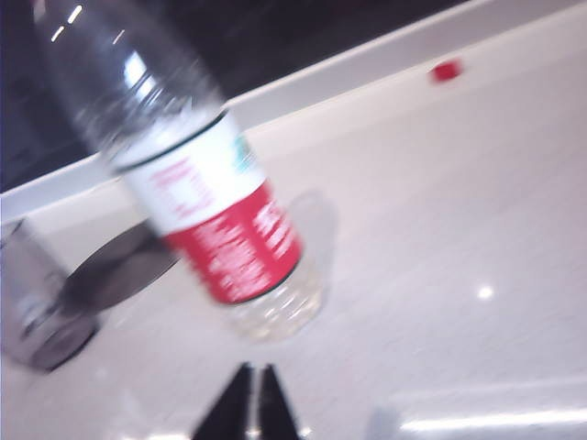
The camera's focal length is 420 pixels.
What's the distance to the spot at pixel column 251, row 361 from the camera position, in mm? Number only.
243
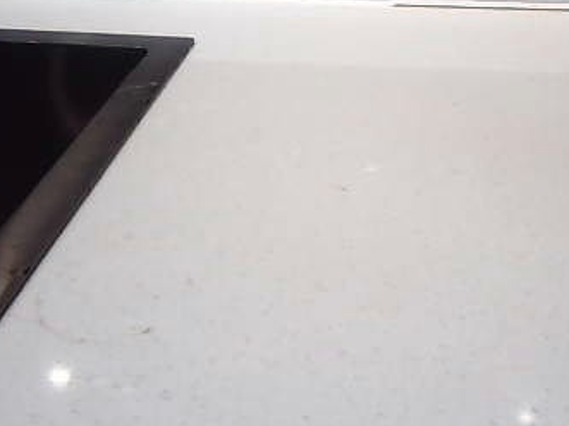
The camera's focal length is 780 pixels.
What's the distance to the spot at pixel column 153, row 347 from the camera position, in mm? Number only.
272
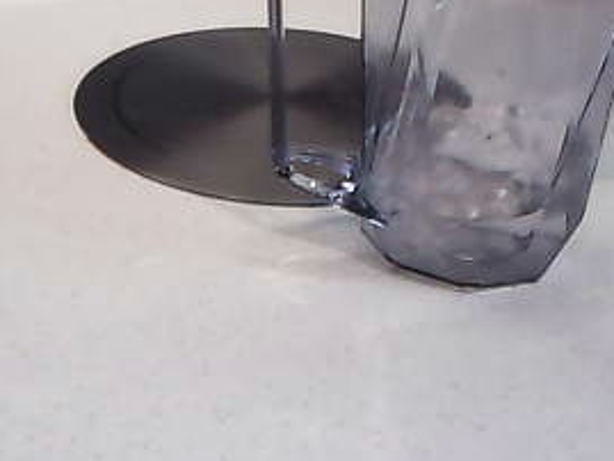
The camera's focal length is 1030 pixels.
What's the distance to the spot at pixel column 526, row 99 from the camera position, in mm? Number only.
299
